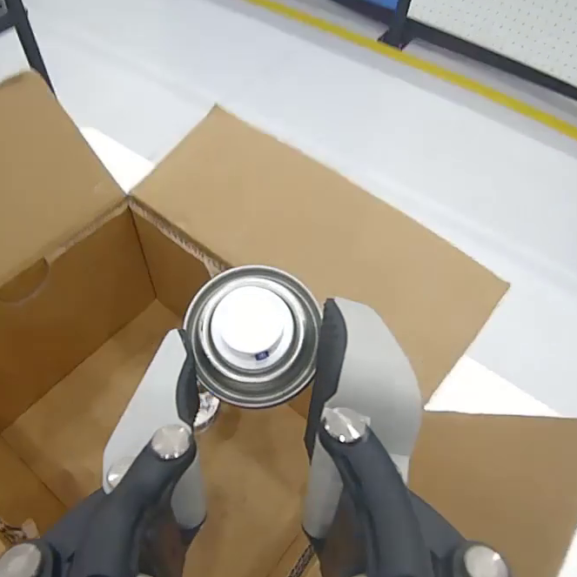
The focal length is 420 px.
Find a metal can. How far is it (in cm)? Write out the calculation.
Position in the image: (251, 325)
Edges: (251, 265), (251, 407)
Apparent span = 407 - 265 = 142 px
Physical span ~ 4.1 cm
Distance from the camera = focal length * physical span / apparent span = 420 * 4.1 / 142 = 12.1 cm
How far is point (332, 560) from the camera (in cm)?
8.6
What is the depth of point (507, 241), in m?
1.437
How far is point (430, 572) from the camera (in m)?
0.065
